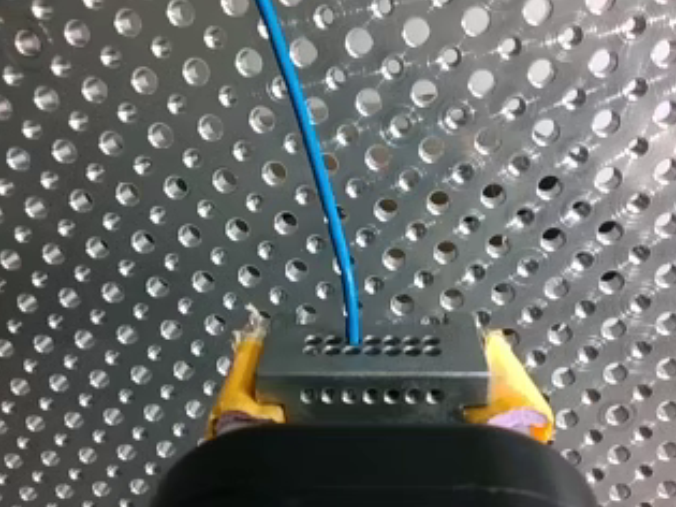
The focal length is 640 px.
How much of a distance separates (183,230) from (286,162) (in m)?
0.05

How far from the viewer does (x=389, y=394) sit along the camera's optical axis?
0.369ft

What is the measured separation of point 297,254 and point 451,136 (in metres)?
0.08

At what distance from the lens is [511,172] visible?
0.23 meters

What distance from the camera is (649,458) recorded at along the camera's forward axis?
0.880ft

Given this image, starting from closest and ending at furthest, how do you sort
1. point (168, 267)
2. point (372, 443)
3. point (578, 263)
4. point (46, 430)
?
point (372, 443), point (578, 263), point (168, 267), point (46, 430)

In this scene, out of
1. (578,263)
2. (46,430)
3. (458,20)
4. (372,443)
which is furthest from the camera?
(46,430)

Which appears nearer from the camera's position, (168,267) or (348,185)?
(348,185)

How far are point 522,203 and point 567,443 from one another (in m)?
0.11

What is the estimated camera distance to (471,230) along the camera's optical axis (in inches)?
9.64

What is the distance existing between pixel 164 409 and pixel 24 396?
0.07 metres

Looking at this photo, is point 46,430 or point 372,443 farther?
point 46,430

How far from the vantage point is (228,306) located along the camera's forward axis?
27.2 cm

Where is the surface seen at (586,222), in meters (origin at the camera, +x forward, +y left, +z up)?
(0.237, -0.092, 0.012)

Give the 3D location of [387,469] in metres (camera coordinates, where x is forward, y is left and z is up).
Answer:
(0.073, -0.006, -0.025)

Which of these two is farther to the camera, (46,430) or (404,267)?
(46,430)

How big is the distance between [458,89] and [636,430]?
0.16 meters

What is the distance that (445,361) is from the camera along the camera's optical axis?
0.370 ft

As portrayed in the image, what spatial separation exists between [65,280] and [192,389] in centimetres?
7.1

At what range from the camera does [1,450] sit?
317 mm

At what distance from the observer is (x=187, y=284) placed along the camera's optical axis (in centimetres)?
27.0

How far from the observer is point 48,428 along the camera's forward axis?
30.8 cm

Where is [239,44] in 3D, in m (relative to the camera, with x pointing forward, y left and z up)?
(0.232, 0.035, 0.074)
